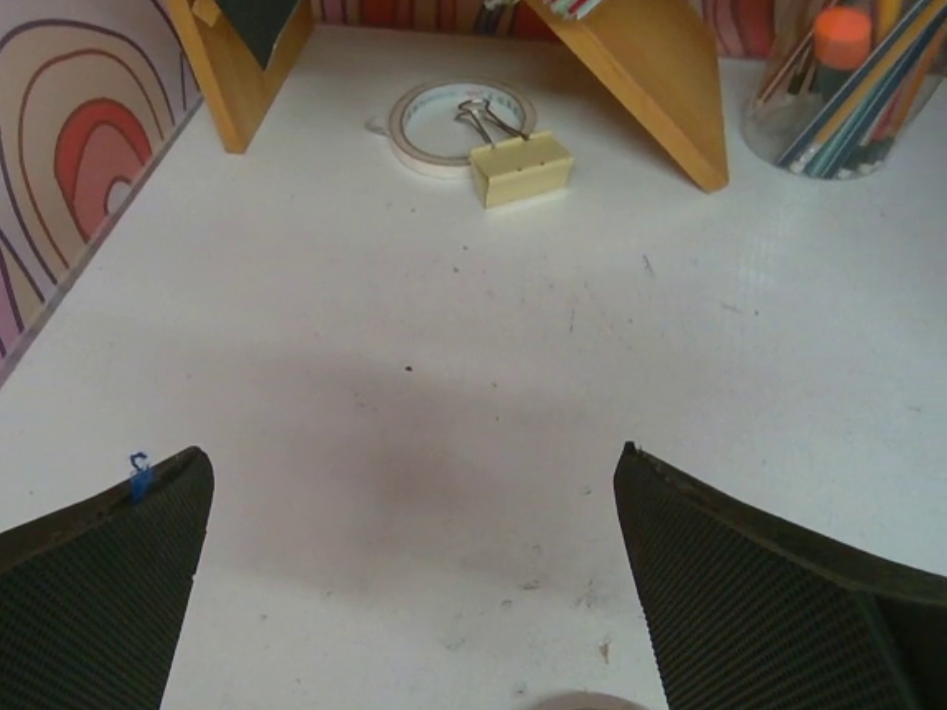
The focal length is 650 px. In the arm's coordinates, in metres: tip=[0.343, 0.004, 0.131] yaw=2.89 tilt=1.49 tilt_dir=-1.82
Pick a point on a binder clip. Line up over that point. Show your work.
Binder clip: pixel (523, 165)
Where the gripper would land: (431, 613)
Gap right in the picture ~ 0.056 m
Gap up in the picture ~ 0.233 m
Picture right, in the arm's axes = (cos(yaw), sin(yaw)) = (cos(2.89), sin(2.89)) = (-0.969, 0.249)
Picture up, in the arm's axes = (-sin(yaw), cos(yaw)) = (-0.249, -0.969)
Move = gap right * picture right + gap up * picture up = 0.056 * (-0.969, 0.249) + 0.233 * (-0.249, -0.969) = (-0.112, -0.212) m
New position = tip + move = (0.343, 0.004) + (-0.112, -0.212) = (0.231, -0.208) m
Distance to move = sqrt((-0.112)**2 + (-0.212)**2) = 0.240 m
Lined up before moving (within 0.02 m)? 0.240 >= 0.02, so no
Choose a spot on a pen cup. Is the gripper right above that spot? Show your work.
Pen cup: pixel (860, 53)
Where the gripper would land: (431, 613)
Gap right in the picture ~ 0.224 m
Gap up in the picture ~ 0.252 m
Picture right, in the arm's axes = (cos(yaw), sin(yaw)) = (cos(2.89), sin(2.89)) = (-0.969, 0.249)
Picture up, in the arm's axes = (-sin(yaw), cos(yaw)) = (-0.249, -0.969)
Move = gap right * picture right + gap up * picture up = 0.224 * (-0.969, 0.249) + 0.252 * (-0.249, -0.969) = (-0.280, -0.188) m
New position = tip + move = (0.343, 0.004) + (-0.280, -0.188) = (0.063, -0.184) m
Distance to move = sqrt((-0.280)**2 + (-0.188)**2) = 0.337 m
Lined up (within 0.02 m)? 0.337 >= 0.02, so no
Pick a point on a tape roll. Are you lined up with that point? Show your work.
Tape roll: pixel (436, 99)
Where the gripper would land: (431, 613)
Gap right in the picture ~ 0.008 m
Gap up in the picture ~ 0.329 m
Picture right, in the arm's axes = (cos(yaw), sin(yaw)) = (cos(2.89), sin(2.89)) = (-0.969, 0.249)
Picture up, in the arm's axes = (-sin(yaw), cos(yaw)) = (-0.249, -0.969)
Move = gap right * picture right + gap up * picture up = 0.008 * (-0.969, 0.249) + 0.329 * (-0.249, -0.969) = (-0.090, -0.317) m
New position = tip + move = (0.343, 0.004) + (-0.090, -0.317) = (0.253, -0.313) m
Distance to move = sqrt((-0.090)**2 + (-0.317)**2) = 0.330 m
Lined up (within 0.02 m)? 0.330 >= 0.02, so no
